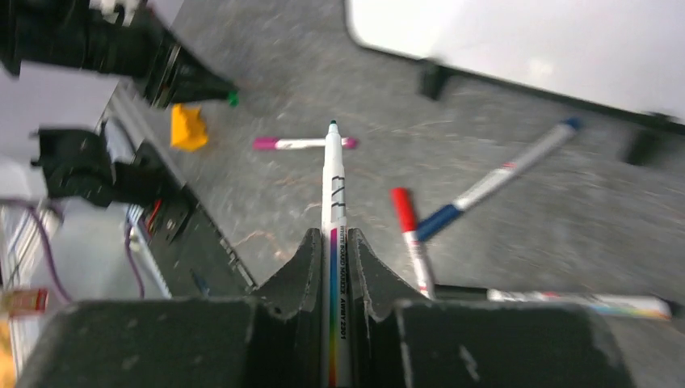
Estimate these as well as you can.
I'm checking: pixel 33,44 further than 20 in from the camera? Nope
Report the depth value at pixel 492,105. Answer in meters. 0.279
